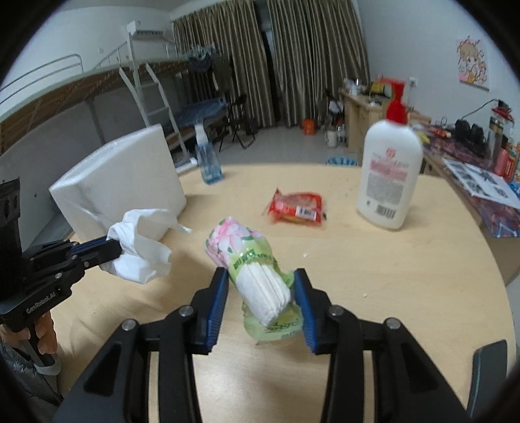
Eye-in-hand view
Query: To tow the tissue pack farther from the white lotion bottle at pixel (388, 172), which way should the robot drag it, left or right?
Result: left
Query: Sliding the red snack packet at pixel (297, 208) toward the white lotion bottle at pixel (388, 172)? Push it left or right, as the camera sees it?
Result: right
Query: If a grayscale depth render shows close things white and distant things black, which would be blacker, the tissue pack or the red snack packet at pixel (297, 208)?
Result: the red snack packet
